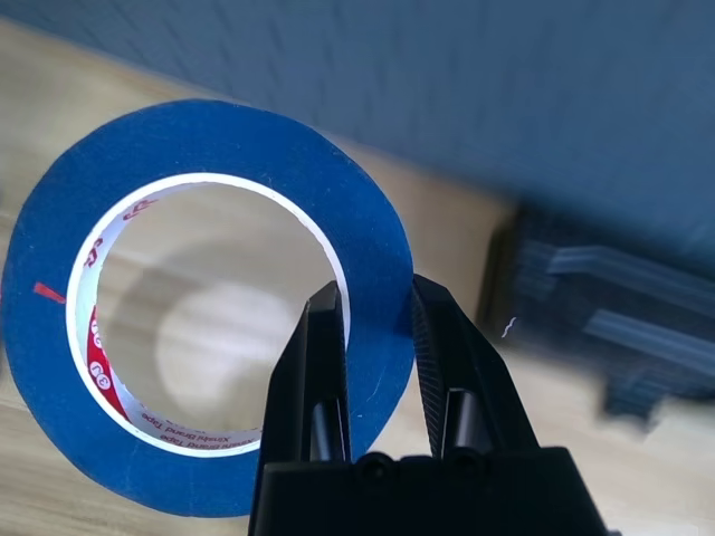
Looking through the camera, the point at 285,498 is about 0.062 metres away.
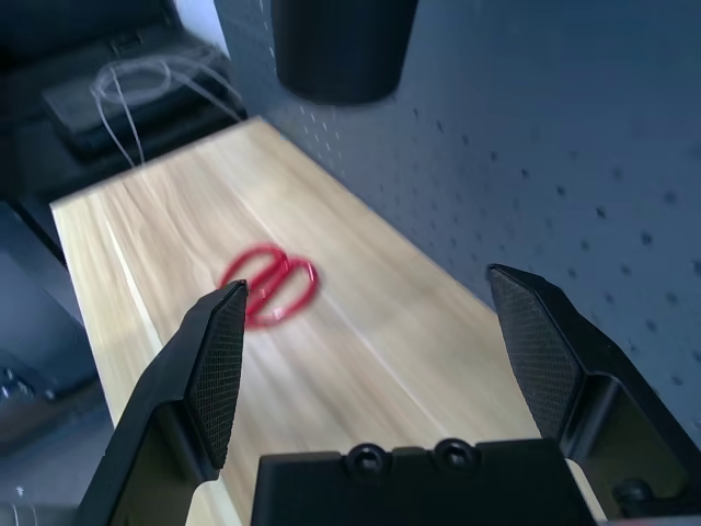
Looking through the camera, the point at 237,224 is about 0.444 metres away.
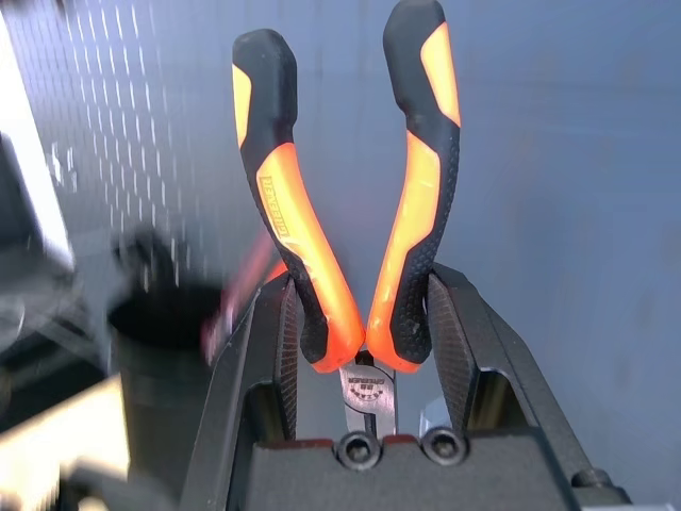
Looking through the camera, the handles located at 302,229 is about 0.104 metres away.
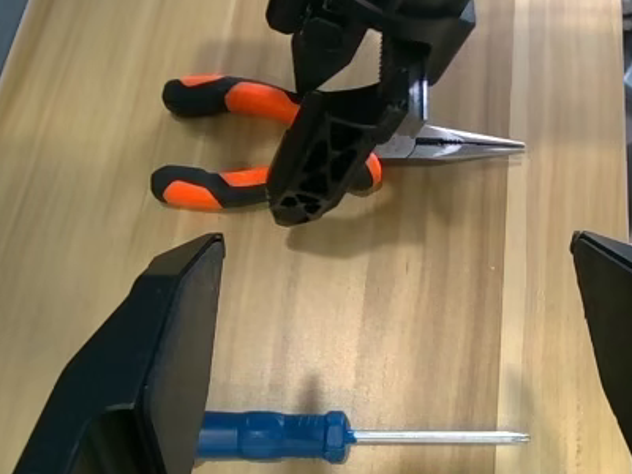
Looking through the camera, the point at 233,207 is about 0.280 metres away.
